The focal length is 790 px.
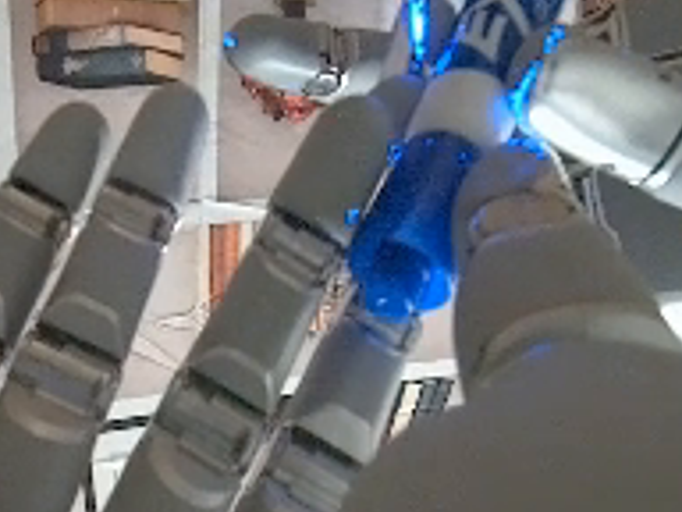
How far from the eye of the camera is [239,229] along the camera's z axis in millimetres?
707

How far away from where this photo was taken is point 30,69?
58.2 centimetres

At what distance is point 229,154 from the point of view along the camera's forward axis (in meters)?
0.69

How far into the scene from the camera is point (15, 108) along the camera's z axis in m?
0.58

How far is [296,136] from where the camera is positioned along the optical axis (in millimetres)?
731

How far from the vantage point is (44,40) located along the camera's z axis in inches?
23.10
